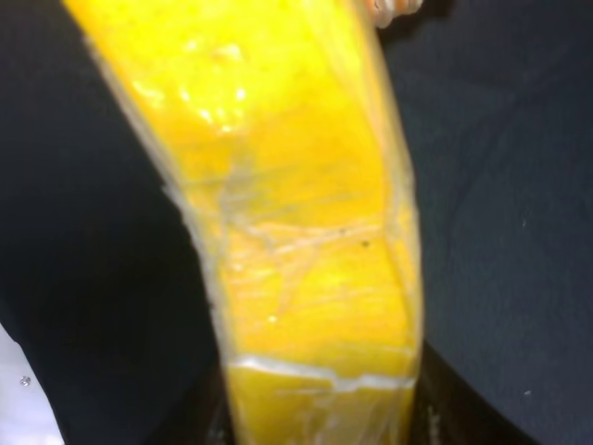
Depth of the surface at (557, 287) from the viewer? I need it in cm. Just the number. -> 33.8
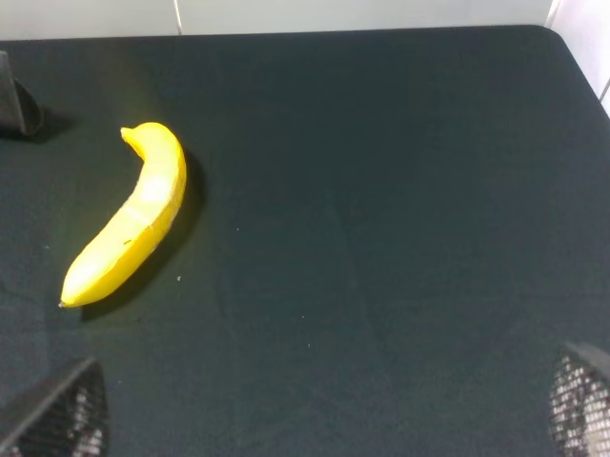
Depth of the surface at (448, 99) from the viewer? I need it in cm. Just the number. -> 57.1
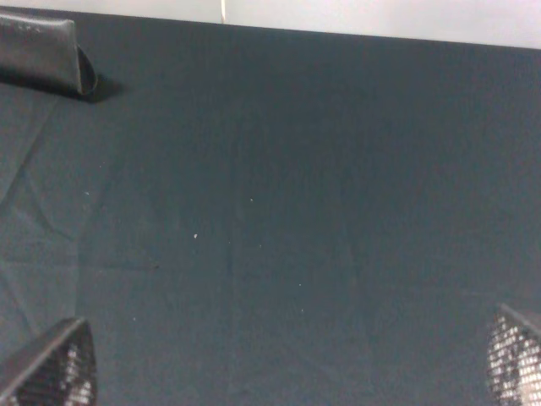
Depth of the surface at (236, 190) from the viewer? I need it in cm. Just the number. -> 46.7
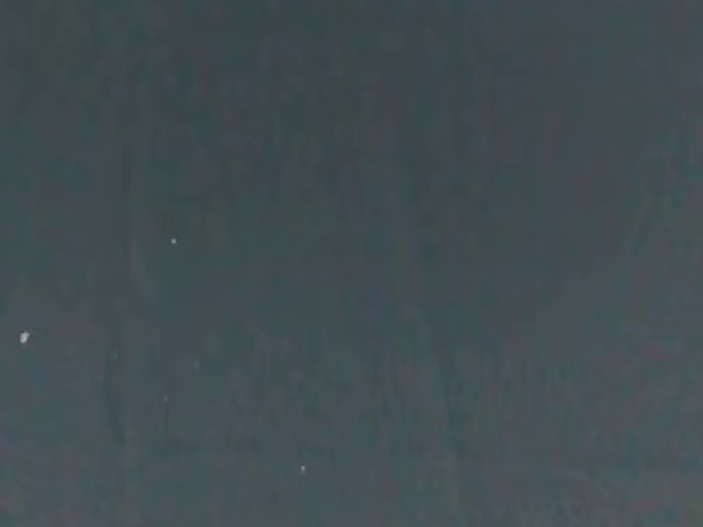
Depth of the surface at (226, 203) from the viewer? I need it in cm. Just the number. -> 47.1
